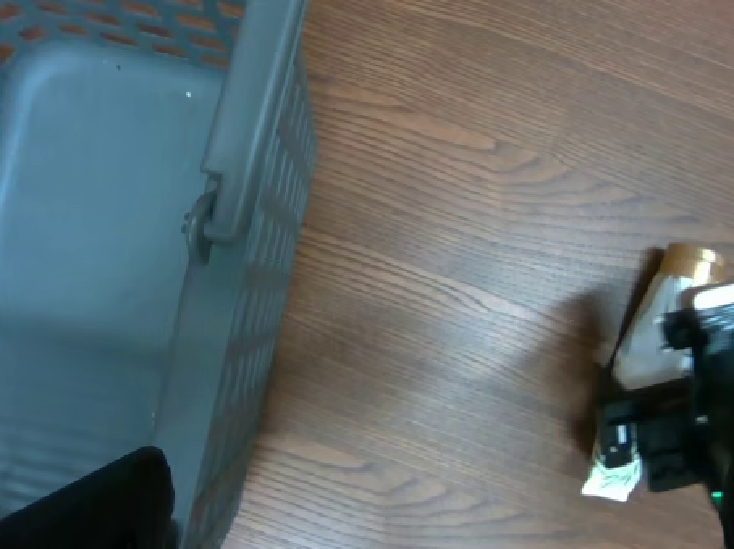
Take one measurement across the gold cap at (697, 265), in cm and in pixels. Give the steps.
Real size ≈ 4.9 cm
Opposite edges: (665, 255), (725, 275)
Size in pixels = √((725 - 665)² + (275 - 255)²) = 63 px
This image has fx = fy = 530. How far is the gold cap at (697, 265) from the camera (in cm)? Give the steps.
Distance = focal length · real size / size in pixels = 530 · 4.9 / 63 = 41.2 cm
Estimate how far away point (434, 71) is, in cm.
43.8
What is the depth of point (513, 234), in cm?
43.8
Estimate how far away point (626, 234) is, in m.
0.444
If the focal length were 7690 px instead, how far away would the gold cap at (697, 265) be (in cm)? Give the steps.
Distance = focal length · real size / size in pixels = 7690 · 4.9 / 63 = 598.1 cm
